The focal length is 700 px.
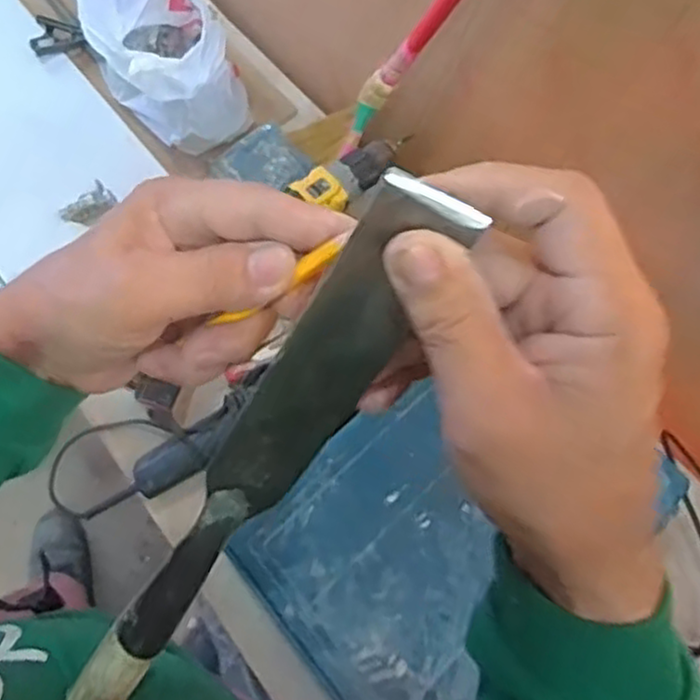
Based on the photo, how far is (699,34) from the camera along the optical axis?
2.424 ft

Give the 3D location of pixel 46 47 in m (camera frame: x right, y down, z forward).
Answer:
(-0.527, -0.523, 1.084)

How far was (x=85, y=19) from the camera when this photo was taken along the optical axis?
3.220 ft

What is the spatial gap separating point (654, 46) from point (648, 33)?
1.7 cm

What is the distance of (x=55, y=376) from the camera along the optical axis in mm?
305

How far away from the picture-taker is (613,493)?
0.827 feet

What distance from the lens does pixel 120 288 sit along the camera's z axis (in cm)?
25.6

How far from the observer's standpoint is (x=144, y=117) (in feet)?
3.55

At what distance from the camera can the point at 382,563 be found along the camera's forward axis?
889 millimetres

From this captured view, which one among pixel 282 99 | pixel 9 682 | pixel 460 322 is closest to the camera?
pixel 460 322

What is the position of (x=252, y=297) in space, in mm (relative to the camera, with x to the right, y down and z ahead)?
(-39, -21, 273)

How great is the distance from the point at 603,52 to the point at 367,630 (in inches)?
27.46

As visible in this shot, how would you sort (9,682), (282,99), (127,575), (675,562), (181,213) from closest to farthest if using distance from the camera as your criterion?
(181,213), (9,682), (675,562), (282,99), (127,575)

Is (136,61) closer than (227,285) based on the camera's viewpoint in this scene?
No

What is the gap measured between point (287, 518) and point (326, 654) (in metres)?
0.14

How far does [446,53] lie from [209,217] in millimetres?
783

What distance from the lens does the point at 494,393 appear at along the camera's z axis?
0.25 m

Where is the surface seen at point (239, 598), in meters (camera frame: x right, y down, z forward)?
(-0.153, 0.308, 0.979)

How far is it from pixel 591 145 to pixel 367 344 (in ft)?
2.35

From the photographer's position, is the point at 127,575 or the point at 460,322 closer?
the point at 460,322

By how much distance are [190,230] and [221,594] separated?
2.611 ft

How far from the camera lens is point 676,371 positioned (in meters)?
1.04
